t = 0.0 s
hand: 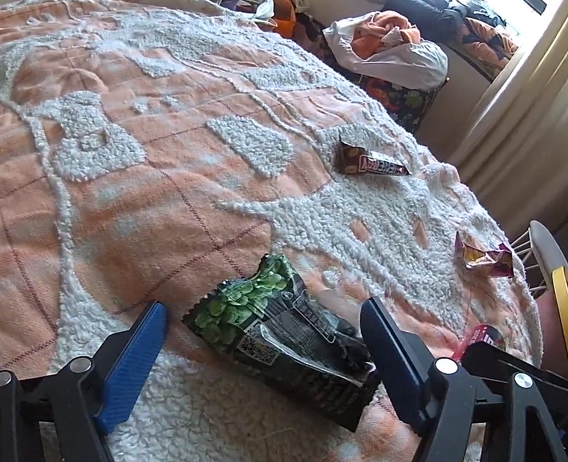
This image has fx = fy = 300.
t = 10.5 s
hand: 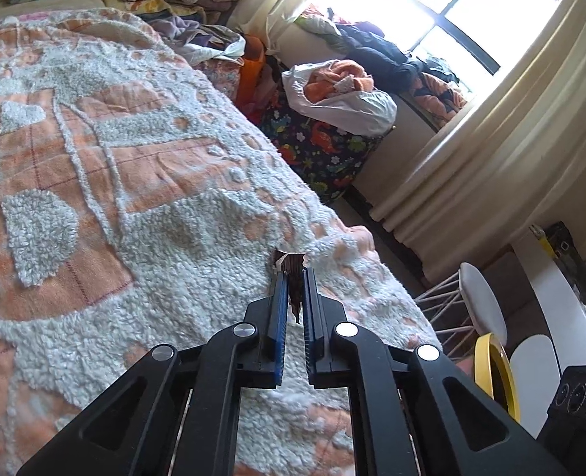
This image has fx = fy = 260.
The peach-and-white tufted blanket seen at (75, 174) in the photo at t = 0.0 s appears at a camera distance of 118 mm.
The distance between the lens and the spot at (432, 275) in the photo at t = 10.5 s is 1248 mm.
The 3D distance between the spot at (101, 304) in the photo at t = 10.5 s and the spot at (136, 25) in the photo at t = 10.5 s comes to 494 mm.
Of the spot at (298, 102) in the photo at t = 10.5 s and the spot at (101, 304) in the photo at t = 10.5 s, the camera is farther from the spot at (298, 102) in the photo at t = 10.5 s.
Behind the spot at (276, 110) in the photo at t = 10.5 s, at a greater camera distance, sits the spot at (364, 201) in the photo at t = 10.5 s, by 388 mm.
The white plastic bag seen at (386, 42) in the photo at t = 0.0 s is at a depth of 873 mm.
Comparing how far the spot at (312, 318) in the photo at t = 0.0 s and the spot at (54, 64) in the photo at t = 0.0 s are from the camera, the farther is the spot at (54, 64) in the photo at t = 0.0 s.
